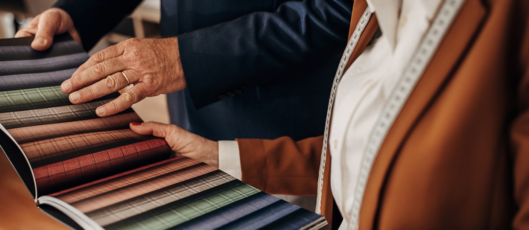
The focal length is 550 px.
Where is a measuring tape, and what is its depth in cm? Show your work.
Pixel: (333, 95)
Endpoints: (316, 211), (368, 6)
Size in pixels = √((368 − 316)² + (211 − 6)²) = 211 px
Actual size ≈ 30.8 cm
Distance from the camera = focal length × actual size ÷ size in pixels = 550 × 30.8 ÷ 211 = 80.3 cm
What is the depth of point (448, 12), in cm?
62.5
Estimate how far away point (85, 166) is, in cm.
74.9
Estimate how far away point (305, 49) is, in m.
0.989
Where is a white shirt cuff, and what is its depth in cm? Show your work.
Pixel: (229, 158)
Endpoints: (225, 141), (235, 178)
Size in pixels = √((235 − 225)² + (178 − 141)²) = 38 px
Actual size ≈ 6.6 cm
Distance from the camera = focal length × actual size ÷ size in pixels = 550 × 6.6 ÷ 38 = 95.5 cm
